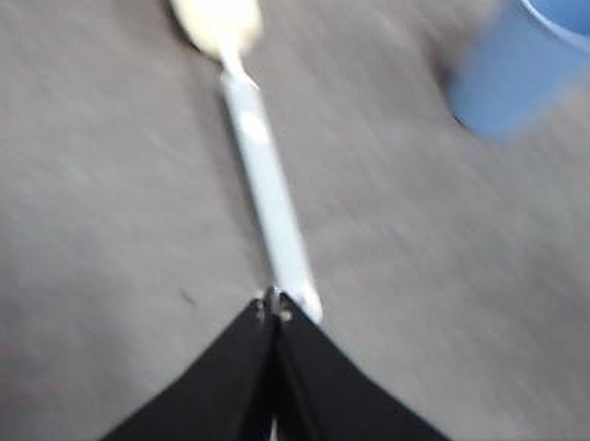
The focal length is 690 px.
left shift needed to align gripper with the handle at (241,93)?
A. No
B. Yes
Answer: B
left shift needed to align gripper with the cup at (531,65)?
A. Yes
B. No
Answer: B
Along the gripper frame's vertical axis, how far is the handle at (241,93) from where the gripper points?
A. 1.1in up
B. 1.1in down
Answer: B
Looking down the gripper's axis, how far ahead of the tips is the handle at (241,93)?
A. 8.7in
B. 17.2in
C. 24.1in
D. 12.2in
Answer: D
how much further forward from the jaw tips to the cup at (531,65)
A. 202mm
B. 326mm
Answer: B
